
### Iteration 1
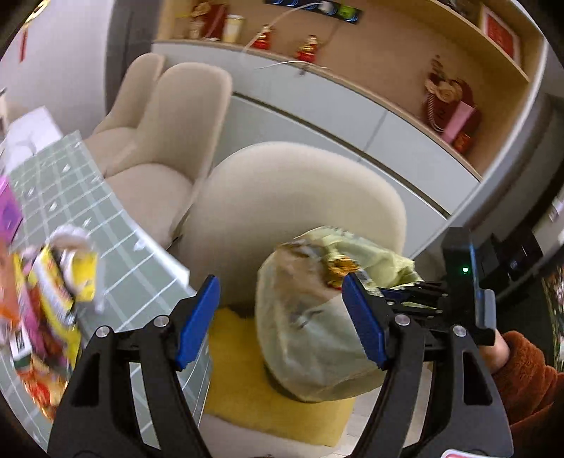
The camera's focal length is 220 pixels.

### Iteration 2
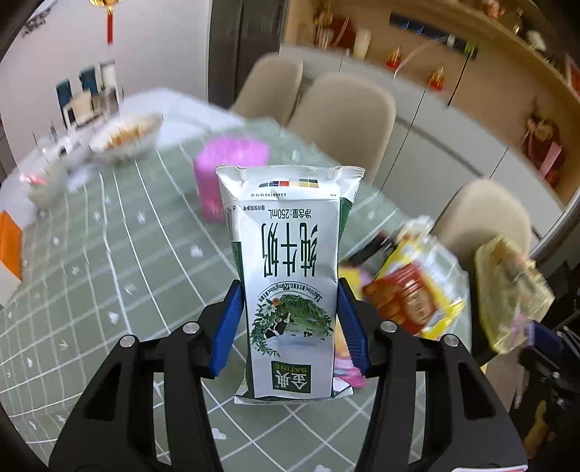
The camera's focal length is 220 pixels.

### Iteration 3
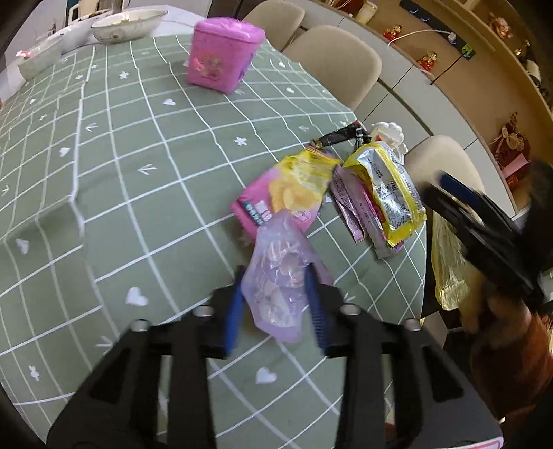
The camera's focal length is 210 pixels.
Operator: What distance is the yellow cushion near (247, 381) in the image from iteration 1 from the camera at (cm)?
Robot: 33.7cm from the camera.
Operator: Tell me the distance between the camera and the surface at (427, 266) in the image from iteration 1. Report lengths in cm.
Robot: Estimated at 160.5cm.
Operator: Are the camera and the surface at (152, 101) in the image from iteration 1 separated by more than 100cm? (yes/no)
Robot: No
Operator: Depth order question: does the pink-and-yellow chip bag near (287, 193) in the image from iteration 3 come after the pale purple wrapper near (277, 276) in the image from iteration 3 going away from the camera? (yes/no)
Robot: Yes
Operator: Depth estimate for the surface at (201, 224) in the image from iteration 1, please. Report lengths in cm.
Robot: The depth is 28.4cm.
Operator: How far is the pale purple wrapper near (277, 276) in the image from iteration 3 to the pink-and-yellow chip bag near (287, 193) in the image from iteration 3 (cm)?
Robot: Approximately 7.9cm.
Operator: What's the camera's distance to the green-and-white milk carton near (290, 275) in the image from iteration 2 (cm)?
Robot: It's 11.2cm away.
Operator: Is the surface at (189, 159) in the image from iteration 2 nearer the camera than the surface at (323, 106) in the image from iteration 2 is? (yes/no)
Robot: Yes
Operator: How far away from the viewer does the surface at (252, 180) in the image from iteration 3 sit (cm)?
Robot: The camera is 19.5cm from the surface at (252, 180) in the image from iteration 3.
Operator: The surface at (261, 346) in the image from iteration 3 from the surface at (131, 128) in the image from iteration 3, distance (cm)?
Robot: About 23.4cm.
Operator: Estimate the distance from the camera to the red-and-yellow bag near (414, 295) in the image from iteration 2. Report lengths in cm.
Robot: 20.0cm from the camera.
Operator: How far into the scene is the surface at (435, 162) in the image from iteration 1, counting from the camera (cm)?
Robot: Maybe 56.4cm.
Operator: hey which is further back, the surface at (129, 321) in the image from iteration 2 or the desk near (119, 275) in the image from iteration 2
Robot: The farther one is the desk near (119, 275) in the image from iteration 2.
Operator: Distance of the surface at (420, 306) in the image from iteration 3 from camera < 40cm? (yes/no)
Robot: Yes
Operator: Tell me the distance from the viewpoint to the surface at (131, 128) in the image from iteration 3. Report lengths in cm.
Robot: Approximately 16.7cm.
